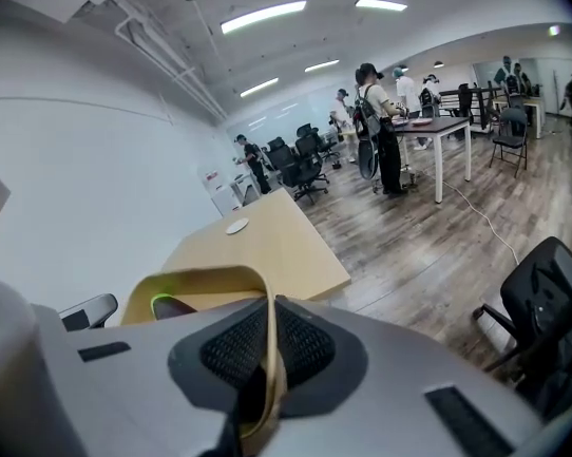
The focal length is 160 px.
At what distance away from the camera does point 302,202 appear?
8.738 ft

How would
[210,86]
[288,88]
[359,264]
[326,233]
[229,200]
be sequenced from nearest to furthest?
1. [359,264]
2. [326,233]
3. [229,200]
4. [210,86]
5. [288,88]

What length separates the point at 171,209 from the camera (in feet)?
4.021

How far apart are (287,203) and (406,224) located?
1197 millimetres

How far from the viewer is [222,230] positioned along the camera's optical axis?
3.224 feet

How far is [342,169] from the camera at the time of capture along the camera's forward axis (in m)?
3.191

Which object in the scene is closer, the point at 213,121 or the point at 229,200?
the point at 229,200

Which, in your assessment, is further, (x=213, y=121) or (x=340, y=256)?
(x=213, y=121)

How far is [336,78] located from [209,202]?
207.45 inches

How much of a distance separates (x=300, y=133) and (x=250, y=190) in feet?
9.298

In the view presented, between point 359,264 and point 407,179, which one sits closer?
point 359,264

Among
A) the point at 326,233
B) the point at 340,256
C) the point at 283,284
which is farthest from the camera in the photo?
the point at 326,233

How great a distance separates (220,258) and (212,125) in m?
5.145

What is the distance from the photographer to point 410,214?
4.491ft

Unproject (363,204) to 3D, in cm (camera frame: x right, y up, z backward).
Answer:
(96.7, 29.2, -186.5)

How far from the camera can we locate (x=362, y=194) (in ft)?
6.704

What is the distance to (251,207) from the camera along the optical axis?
111.2cm

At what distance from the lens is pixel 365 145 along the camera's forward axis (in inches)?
60.27

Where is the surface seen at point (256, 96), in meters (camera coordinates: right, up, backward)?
(-0.825, 3.934, -3.799)

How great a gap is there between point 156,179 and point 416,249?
226.1cm

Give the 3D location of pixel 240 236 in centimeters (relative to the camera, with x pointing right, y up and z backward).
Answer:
(-23.4, -4.5, -79.0)

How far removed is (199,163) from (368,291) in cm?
275.7

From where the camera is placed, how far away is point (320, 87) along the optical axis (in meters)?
3.789
